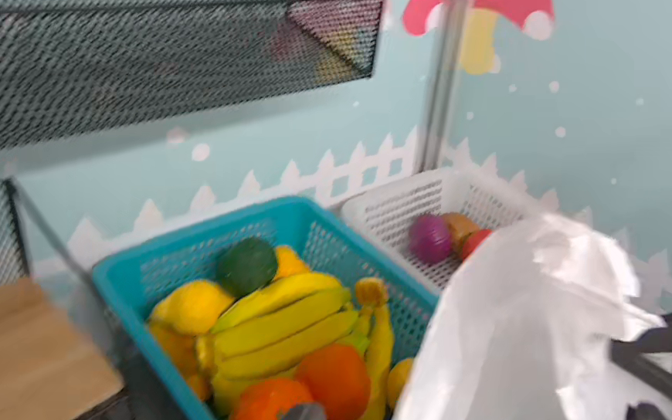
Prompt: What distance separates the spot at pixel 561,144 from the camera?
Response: around 28.1in

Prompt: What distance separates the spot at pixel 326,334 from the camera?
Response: around 24.3in

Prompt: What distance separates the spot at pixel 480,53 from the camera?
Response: around 31.0in

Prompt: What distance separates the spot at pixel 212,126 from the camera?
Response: around 25.7in

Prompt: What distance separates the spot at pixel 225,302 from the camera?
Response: around 26.2in

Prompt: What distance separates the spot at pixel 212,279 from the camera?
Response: around 28.6in

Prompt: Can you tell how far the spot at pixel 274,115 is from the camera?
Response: around 27.5in

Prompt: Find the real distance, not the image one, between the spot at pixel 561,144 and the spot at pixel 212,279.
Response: around 19.9in

